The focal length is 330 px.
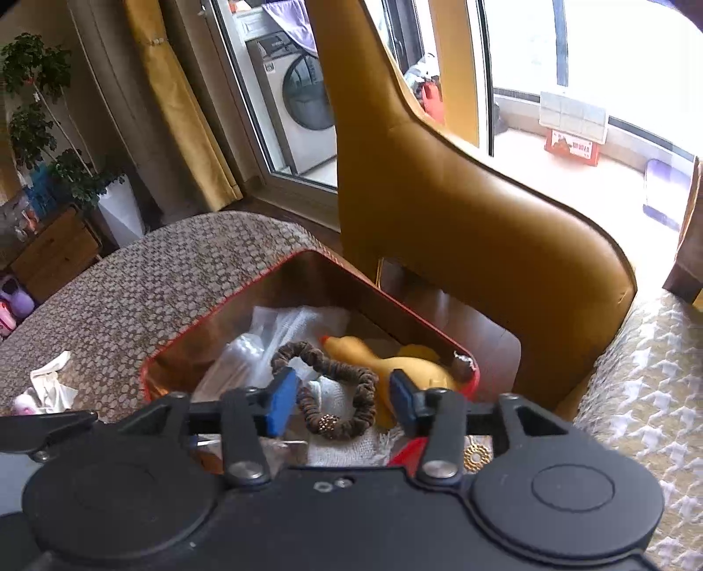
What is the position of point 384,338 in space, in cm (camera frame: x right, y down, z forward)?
(2.8, 2.8, 23.3)

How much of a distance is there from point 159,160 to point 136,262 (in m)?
1.215

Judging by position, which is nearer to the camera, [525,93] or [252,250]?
[252,250]

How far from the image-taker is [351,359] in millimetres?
202

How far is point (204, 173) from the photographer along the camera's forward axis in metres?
1.350

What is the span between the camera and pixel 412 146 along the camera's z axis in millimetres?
492

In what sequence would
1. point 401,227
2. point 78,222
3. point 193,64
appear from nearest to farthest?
point 401,227, point 193,64, point 78,222

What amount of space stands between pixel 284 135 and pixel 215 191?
43.7 centimetres

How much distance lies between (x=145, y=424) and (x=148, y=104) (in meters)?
1.653

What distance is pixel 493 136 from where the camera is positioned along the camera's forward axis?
2.122 feet

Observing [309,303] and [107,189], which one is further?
[107,189]

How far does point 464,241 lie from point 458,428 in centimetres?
44.0

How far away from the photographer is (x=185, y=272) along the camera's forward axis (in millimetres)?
398

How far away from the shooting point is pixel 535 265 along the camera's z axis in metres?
0.397

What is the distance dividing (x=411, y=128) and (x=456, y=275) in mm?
263

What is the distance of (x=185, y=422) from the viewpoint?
83 mm

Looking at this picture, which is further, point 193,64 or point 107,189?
point 107,189

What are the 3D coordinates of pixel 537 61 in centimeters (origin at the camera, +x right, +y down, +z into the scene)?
(114.4, -142.1, 129.3)

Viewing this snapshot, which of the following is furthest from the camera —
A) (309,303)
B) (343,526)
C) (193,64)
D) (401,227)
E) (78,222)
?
(78,222)

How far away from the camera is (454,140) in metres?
0.488

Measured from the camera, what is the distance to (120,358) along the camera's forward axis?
316 millimetres

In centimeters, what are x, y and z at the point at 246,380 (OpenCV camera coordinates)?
(-6.4, 5.2, 20.2)

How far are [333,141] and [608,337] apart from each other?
1.678 m
